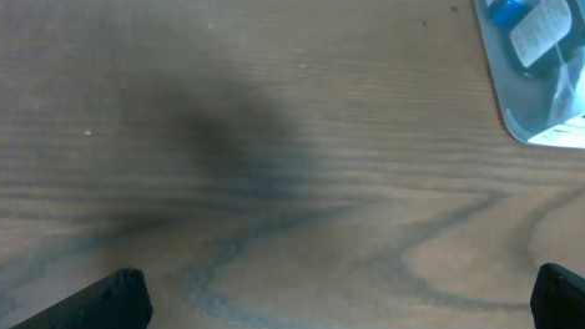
State the lateral offset of the bottle at (548, 38) with respect to the gripper tips. (Unit: m) A rough figure will do.
0.15 m to the right.
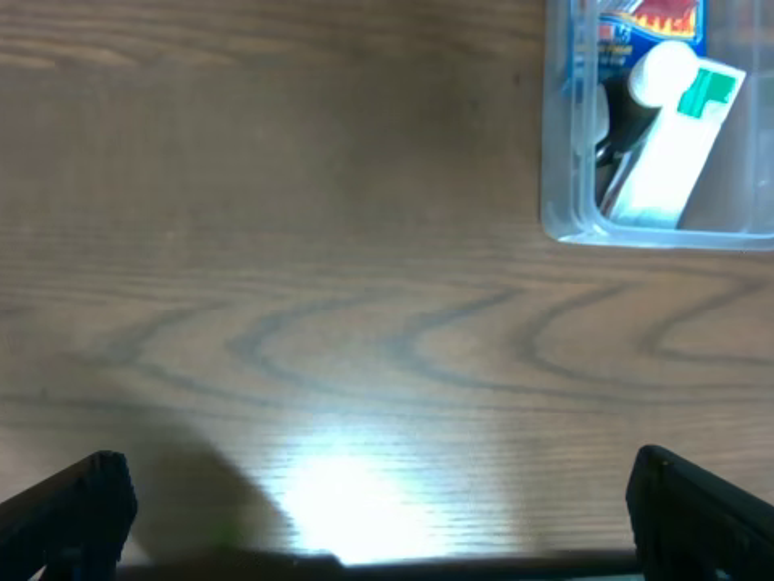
State the lateral offset of the bottle with respect to the gripper tips. (Unit: m) A rough figure will do.
0.16 m to the right.
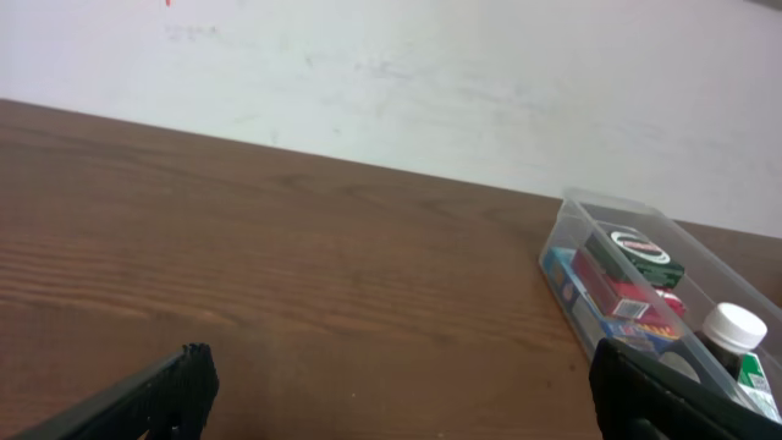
State the lateral offset of the container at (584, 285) with respect to the gripper tips. (Unit: m) A rough figure will do.
0.20 m to the right.
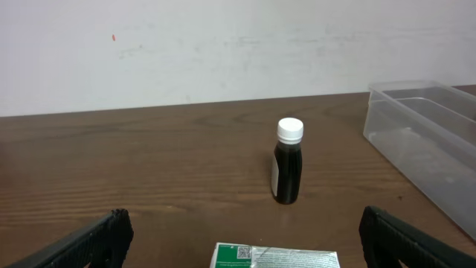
State the lateral offset of the container at (420, 122) with respect to the gripper tips. (Unit: m) A rough figure will do.
0.24 m to the right.
